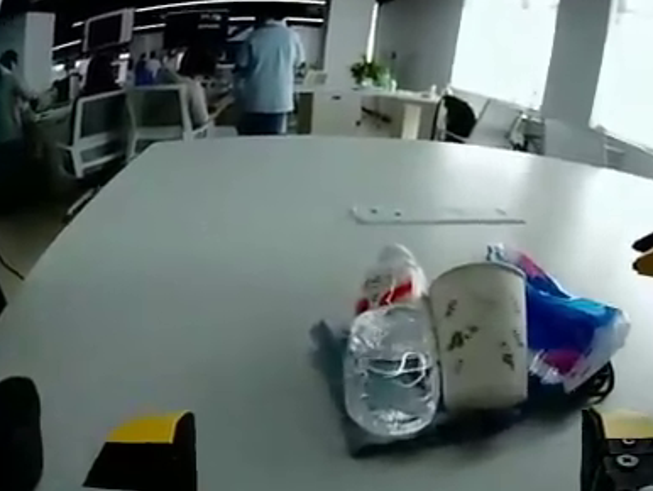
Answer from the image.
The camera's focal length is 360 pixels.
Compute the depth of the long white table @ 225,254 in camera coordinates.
388 millimetres
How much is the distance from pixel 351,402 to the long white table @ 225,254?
246 millimetres
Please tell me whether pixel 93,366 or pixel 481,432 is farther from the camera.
Pixel 93,366
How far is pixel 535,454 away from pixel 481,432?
42 millimetres
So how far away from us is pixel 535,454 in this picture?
175 millimetres
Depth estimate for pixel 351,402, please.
191 millimetres
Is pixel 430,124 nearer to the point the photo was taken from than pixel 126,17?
No
